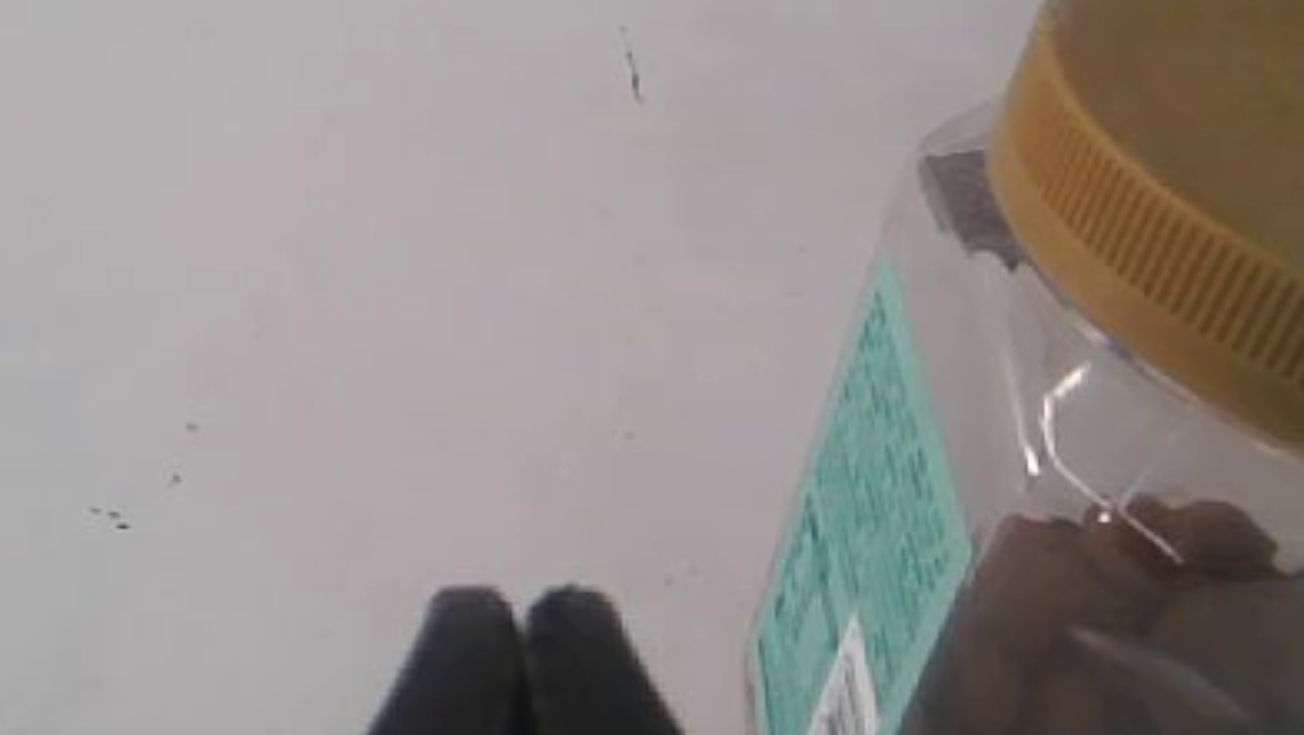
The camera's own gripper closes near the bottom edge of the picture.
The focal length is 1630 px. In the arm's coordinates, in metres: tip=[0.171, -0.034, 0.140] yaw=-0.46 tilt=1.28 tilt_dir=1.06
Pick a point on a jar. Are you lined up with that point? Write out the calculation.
Jar: at (1159, 646)
Where the gripper would land, going straight down: below the picture
Gap right in the picture: about 0.080 m
Gap up in the picture: about 0.048 m
Picture right, in the arm's axes = (cos(yaw), sin(yaw)) = (cos(-0.46), sin(-0.46)) = (0.896, -0.444)
Picture up, in the arm's axes = (-sin(yaw), cos(yaw)) = (0.444, 0.896)
Move = gap right * picture right + gap up * picture up = 0.080 * (0.896, -0.444) + 0.048 * (0.444, 0.896) = (0.093, 0.007) m
Goal = tip + move = (0.171, -0.034) + (0.093, 0.007) = (0.264, -0.027) m
Length of the move = sqrt(0.093^2 + 0.007^2) = 0.093 m
Lined up (within 0.02 m)? 0.093 >= 0.02, so no
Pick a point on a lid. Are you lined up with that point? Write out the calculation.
Lid: at (1285, 154)
Where the gripper would land, going straight down: below the picture
Gap right in the picture: about 0.085 m
Gap up in the picture: about 0.077 m
Picture right, in the arm's axes = (cos(yaw), sin(yaw)) = (cos(-0.46), sin(-0.46)) = (0.896, -0.444)
Picture up, in the arm's axes = (-sin(yaw), cos(yaw)) = (0.444, 0.896)
Move = gap right * picture right + gap up * picture up = 0.085 * (0.896, -0.444) + 0.077 * (0.444, 0.896) = (0.110, 0.031) m
Goal = tip + move = (0.171, -0.034) + (0.110, 0.031) = (0.281, -0.003) m
Length of the move = sqrt(0.110^2 + 0.031^2) = 0.114 m
Lined up (within 0.02 m)? 0.114 >= 0.02, so no
